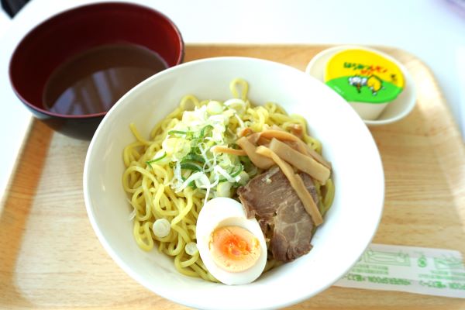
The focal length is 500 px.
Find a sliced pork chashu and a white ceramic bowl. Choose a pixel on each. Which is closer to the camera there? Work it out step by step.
Sliced pork chashu: at (280, 212), depth ≈ 32.3 cm
White ceramic bowl: at (392, 106), depth ≈ 42.5 cm
Depths: 32.3 < 42.5
Closer to the camera: sliced pork chashu
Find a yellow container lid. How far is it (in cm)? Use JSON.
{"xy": [363, 77], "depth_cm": 41.8}
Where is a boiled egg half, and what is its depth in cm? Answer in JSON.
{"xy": [230, 242], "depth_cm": 31.7}
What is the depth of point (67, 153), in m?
0.39
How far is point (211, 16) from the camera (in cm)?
51.4
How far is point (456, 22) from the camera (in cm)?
51.9
